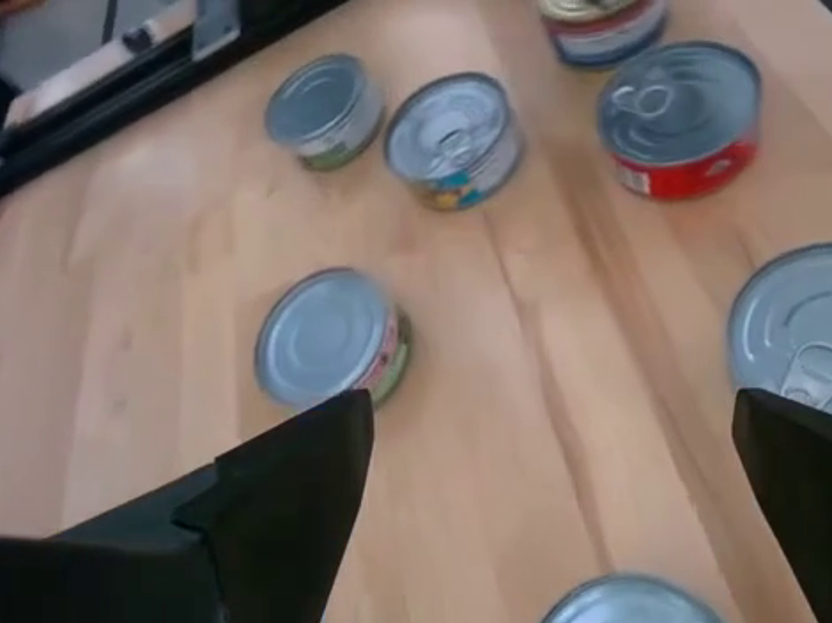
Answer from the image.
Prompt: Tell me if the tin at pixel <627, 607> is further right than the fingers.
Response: Yes

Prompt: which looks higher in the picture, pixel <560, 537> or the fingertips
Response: The fingertips

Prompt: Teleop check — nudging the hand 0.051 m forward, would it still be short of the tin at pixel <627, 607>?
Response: Yes

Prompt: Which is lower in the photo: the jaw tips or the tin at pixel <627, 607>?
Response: The tin at pixel <627, 607>

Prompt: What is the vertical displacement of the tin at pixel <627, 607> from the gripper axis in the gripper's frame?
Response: Down 0.114 m

